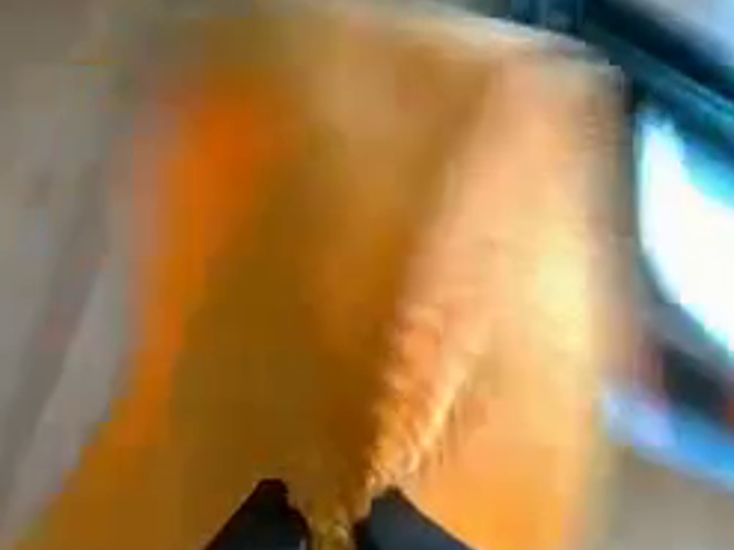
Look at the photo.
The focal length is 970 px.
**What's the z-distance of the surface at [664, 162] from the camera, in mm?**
The surface at [664, 162] sits about 516mm away.

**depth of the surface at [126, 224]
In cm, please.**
34.6cm from the camera.

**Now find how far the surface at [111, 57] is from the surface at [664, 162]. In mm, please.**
Approximately 285mm.

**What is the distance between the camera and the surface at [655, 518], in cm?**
Its depth is about 39.8cm.

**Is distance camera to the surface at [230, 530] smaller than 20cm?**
Yep

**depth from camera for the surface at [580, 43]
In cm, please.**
It's about 53.9cm away.

